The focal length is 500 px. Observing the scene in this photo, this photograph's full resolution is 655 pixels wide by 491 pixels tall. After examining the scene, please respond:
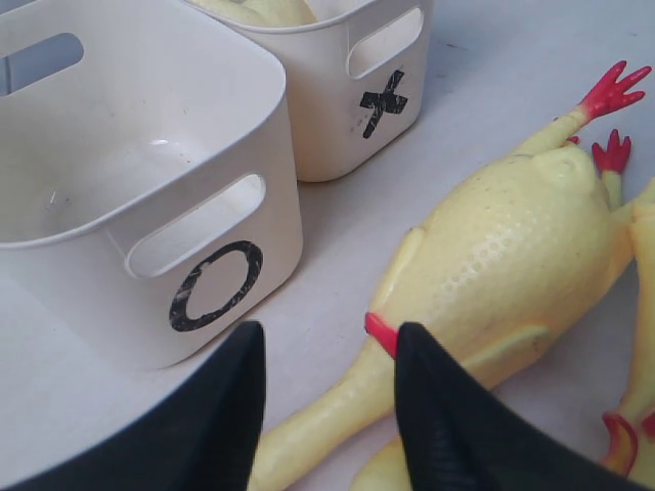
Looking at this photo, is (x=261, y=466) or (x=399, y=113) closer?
(x=261, y=466)

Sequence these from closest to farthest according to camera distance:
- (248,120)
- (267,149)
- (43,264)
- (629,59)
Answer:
(43,264) < (267,149) < (248,120) < (629,59)

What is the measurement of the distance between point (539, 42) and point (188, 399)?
552mm

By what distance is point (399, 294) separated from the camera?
0.236 m

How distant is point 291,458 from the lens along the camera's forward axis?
0.230 metres

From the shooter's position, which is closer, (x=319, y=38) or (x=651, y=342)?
(x=651, y=342)

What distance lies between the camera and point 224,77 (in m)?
0.348

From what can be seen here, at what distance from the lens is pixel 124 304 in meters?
0.251

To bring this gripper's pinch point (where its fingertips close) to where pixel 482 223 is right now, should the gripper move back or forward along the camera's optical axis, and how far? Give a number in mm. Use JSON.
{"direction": "forward", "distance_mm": 103}

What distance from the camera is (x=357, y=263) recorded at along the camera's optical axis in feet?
1.190

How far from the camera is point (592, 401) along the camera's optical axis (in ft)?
0.931

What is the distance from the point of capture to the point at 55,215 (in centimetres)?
42.3

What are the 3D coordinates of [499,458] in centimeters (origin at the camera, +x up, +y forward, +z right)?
(-3.1, 6.6, 2.3)

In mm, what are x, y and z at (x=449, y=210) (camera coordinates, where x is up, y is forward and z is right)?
(6, 240, 59)

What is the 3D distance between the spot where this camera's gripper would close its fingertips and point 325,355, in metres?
0.204

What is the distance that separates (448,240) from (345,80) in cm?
15.9

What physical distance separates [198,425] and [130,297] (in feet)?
0.628

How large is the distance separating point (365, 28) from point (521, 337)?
0.211m

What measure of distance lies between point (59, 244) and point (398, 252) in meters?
0.152

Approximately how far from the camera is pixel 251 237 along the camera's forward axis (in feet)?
0.952

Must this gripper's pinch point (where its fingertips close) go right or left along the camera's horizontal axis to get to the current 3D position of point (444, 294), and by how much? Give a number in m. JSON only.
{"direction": "right", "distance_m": 0.051}

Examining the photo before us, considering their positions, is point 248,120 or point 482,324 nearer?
point 482,324

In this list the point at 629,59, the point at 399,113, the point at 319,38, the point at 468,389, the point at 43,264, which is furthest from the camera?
the point at 629,59

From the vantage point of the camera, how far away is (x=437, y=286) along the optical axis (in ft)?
0.741

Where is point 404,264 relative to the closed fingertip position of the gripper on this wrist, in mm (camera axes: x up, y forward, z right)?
(12, 123, 36)

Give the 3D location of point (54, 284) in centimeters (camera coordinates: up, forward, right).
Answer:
(-2.8, 22.9, -12.2)
